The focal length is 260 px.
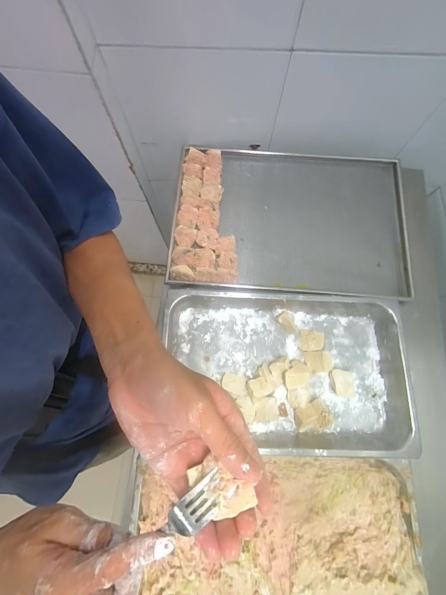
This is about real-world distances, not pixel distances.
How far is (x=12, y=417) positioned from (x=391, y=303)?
70.5cm

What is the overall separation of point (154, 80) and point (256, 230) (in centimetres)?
43.5

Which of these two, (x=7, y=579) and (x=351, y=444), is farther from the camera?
(x=351, y=444)

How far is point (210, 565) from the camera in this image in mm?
460

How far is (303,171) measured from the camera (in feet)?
2.415

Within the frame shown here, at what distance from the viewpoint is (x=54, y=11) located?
1.374 feet

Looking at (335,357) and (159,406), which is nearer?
(159,406)

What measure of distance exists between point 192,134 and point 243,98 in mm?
191

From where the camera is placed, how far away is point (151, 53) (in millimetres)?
557

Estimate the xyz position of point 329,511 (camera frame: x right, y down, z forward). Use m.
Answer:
(0.200, 0.401, 0.478)

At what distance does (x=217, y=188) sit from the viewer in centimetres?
68.2

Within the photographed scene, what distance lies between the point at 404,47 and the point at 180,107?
0.528 meters

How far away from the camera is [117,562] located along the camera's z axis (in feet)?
0.613

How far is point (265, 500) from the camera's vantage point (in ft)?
1.608

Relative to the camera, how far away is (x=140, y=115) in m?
0.706

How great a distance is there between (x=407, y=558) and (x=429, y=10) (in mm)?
946

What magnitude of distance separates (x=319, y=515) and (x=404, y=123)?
1.010 m

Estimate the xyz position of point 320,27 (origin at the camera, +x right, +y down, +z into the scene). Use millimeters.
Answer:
(177, -490, 465)

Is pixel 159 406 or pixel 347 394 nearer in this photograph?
pixel 159 406

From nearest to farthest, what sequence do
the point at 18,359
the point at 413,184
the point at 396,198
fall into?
the point at 18,359 < the point at 396,198 < the point at 413,184

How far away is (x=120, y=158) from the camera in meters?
0.697

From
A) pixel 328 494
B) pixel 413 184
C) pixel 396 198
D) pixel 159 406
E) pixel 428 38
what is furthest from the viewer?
pixel 413 184

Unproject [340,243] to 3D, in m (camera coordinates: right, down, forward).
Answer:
(0.321, -0.147, 0.699)
